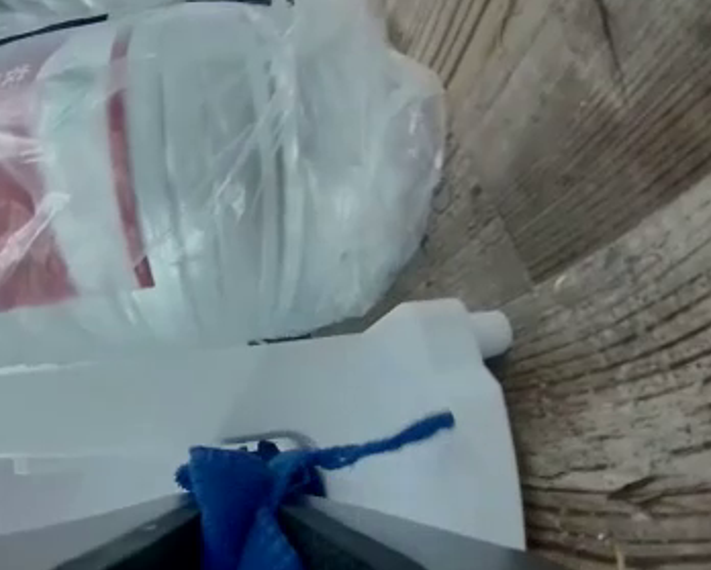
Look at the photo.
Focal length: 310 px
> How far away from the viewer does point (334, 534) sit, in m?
0.064 m.
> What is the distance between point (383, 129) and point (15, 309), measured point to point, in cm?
21.7 cm.
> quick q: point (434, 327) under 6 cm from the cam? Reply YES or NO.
NO.
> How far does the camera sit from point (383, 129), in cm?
15.1 cm.
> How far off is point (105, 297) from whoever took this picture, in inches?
5.0 in.
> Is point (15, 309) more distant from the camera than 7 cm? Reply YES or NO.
YES.
